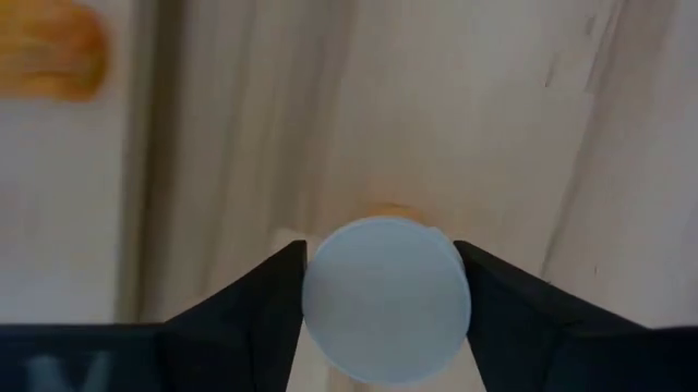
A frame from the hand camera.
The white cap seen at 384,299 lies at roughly 0.09 m from the camera.
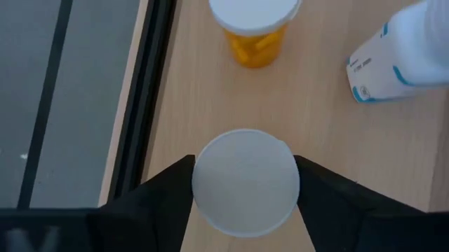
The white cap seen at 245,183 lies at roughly 0.09 m from the camera.
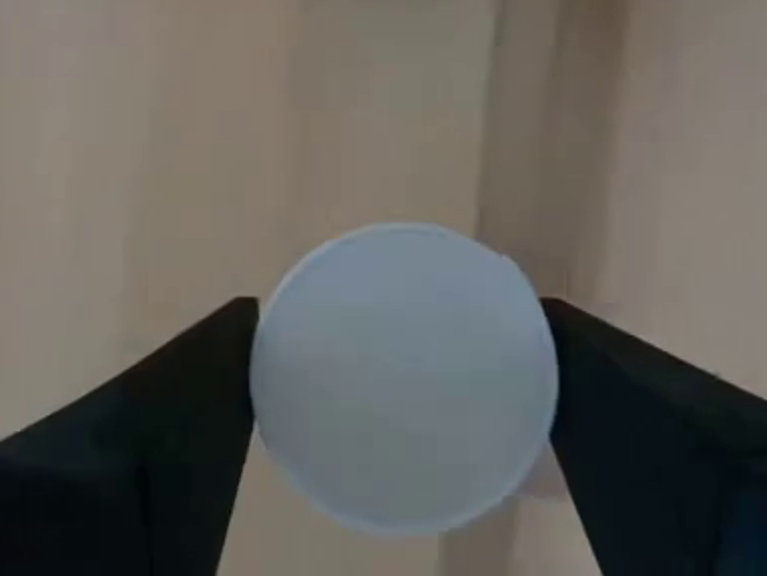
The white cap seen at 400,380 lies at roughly 0.09 m from the camera.
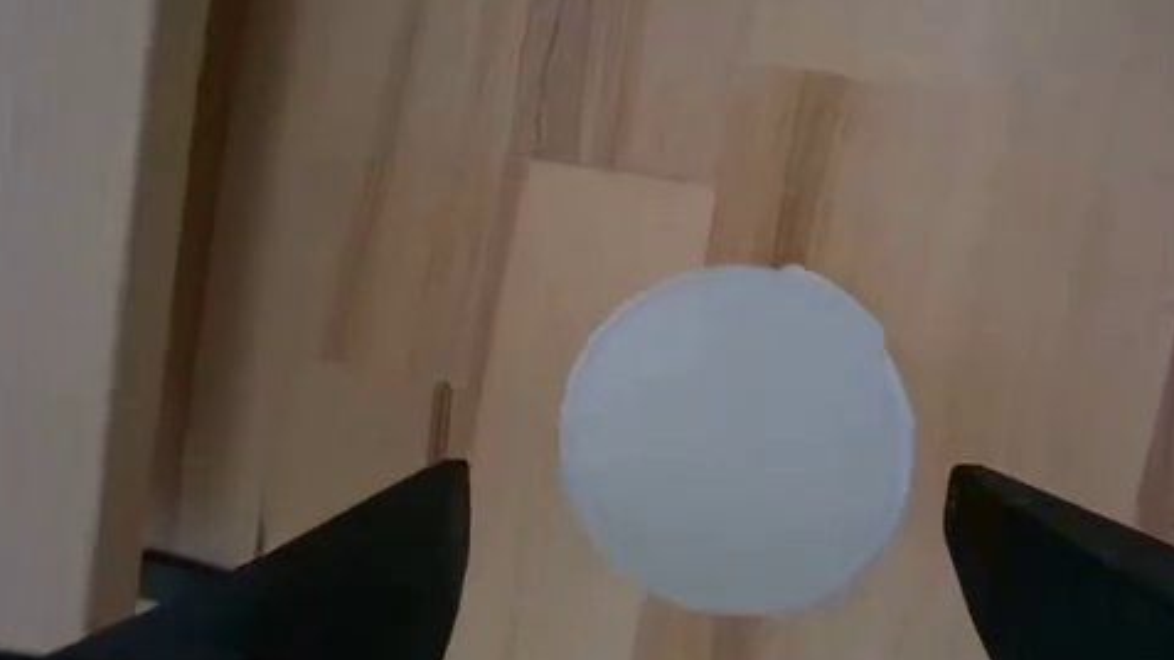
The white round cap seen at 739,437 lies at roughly 0.10 m from the camera.
